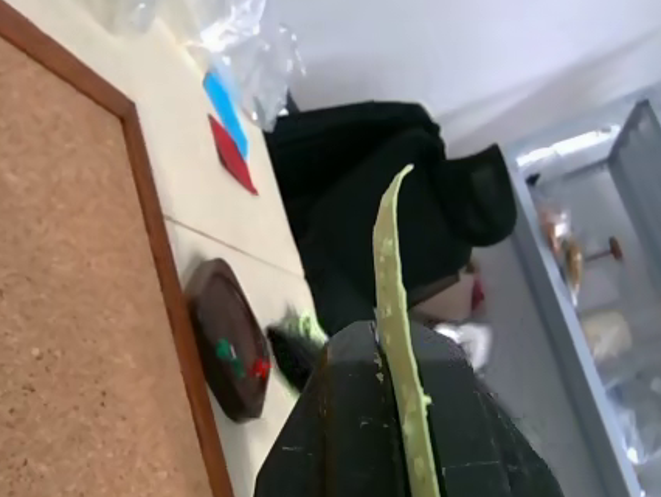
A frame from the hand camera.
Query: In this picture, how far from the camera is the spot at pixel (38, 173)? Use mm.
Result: 230
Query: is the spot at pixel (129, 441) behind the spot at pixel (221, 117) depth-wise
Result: No.
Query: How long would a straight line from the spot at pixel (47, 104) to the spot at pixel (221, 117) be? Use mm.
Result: 283
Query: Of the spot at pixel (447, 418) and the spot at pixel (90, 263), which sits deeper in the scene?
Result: spot at pixel (90, 263)
